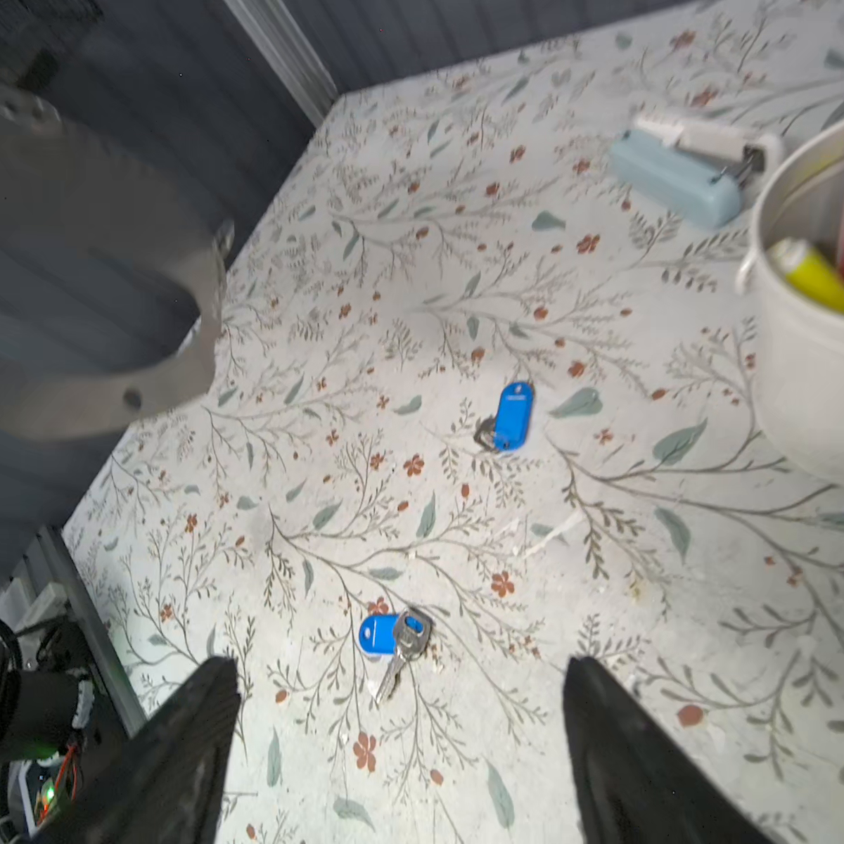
**Question:** Give an estimate of the distance between the blue tag at 517,399 and the pale blue stapler at 681,160.
**Answer:** about 177 mm

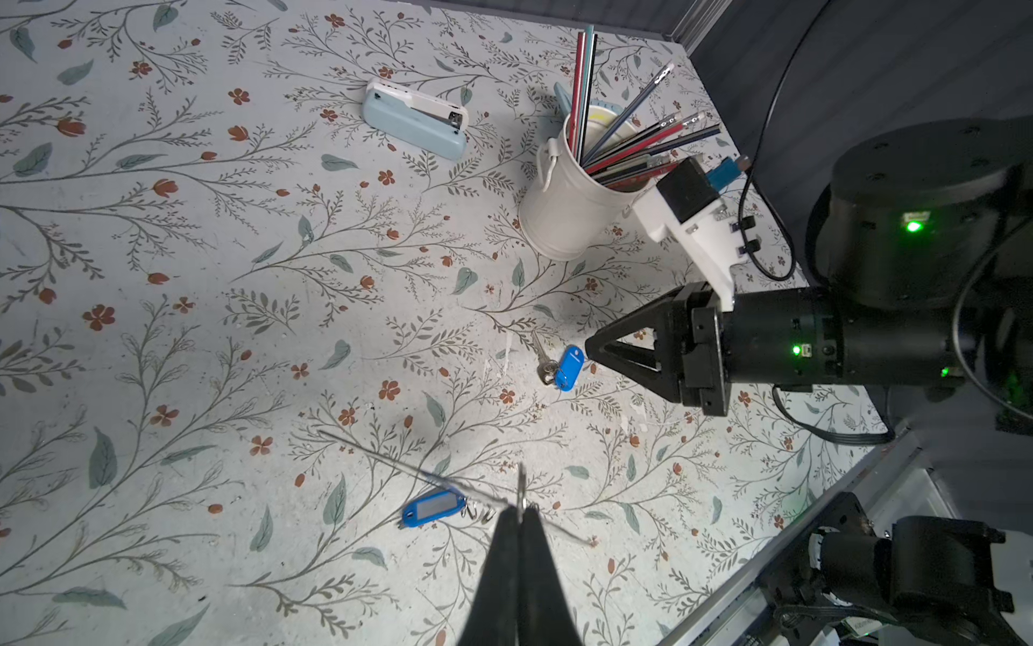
**Question:** Give an estimate of the distance between the pale blue stapler at 417,117 and the blue-tagged key at 572,362.
**Answer:** about 279 mm

